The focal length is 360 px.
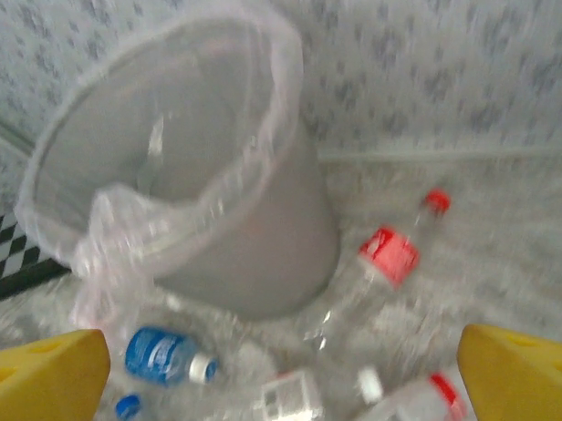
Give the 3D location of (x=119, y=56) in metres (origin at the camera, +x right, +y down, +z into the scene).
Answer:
(-0.168, -0.161, 0.366)

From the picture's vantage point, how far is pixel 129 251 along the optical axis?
219mm

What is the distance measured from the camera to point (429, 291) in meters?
0.425

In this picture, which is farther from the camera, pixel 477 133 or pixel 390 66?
pixel 477 133

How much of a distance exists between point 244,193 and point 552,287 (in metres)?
0.369

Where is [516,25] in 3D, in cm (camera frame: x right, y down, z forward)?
(24.3, -19.1, 36.4)

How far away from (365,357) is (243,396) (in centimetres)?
15.7

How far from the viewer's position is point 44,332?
0.594 meters

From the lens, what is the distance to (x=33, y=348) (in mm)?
79

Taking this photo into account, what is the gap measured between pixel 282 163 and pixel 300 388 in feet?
0.817

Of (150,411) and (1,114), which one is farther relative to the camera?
(1,114)

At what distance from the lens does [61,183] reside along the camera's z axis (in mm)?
328

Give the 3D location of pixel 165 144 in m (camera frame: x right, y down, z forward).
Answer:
(-0.143, -0.082, 0.441)

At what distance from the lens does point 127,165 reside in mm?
417

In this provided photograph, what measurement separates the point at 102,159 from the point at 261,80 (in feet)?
0.631

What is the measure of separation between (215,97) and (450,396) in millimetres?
400

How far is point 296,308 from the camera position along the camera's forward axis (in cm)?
45.2

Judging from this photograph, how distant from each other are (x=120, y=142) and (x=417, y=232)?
382 millimetres

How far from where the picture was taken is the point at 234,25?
1.083ft

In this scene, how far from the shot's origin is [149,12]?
0.441 metres

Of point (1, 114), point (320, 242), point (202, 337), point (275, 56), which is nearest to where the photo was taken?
point (275, 56)

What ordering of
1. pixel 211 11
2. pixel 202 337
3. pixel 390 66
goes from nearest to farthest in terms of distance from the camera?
pixel 211 11
pixel 390 66
pixel 202 337

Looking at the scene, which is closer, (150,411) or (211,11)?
(211,11)
